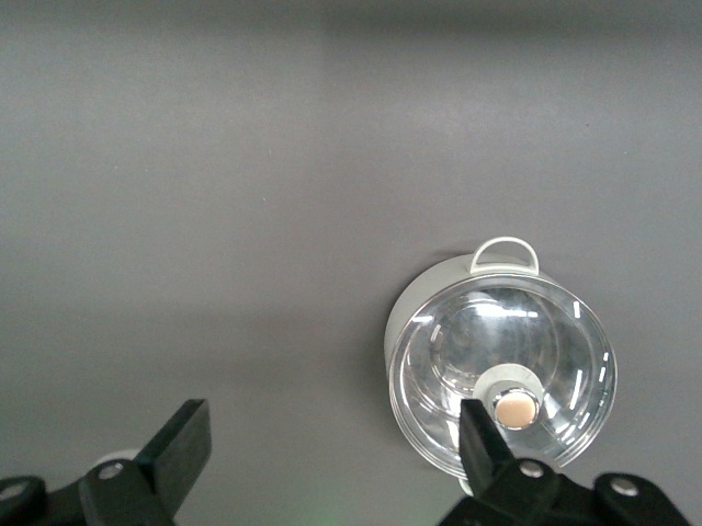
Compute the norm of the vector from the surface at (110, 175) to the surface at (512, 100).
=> 53.8 centimetres
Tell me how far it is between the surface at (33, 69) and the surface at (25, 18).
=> 6.2 centimetres
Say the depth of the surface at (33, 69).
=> 55.6 centimetres
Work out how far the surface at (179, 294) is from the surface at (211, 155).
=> 19.9 centimetres
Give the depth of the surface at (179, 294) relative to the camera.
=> 59.7 centimetres
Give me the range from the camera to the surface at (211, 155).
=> 56.0 centimetres
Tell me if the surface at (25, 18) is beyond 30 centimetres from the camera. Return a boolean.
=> true
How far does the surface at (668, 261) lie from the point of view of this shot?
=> 54.6 centimetres
